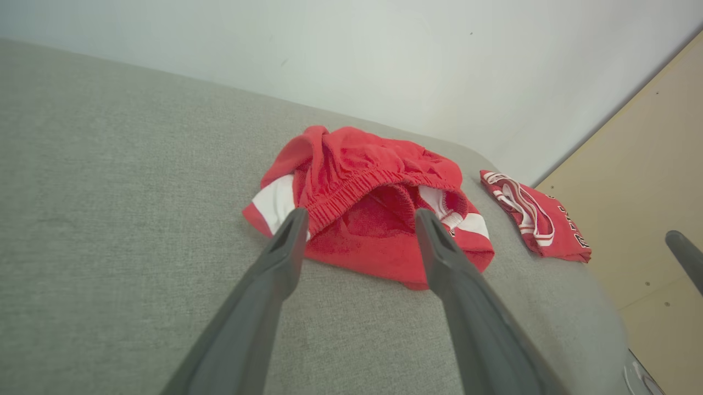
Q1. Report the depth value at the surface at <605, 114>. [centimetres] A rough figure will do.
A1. 101

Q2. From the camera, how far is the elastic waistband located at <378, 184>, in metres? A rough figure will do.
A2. 0.19

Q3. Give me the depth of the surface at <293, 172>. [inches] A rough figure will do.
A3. 8

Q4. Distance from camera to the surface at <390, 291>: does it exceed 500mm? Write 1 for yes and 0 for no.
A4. 0

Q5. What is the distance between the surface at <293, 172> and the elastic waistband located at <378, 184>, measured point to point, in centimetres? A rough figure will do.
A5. 7

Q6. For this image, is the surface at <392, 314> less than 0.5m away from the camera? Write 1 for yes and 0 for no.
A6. 1

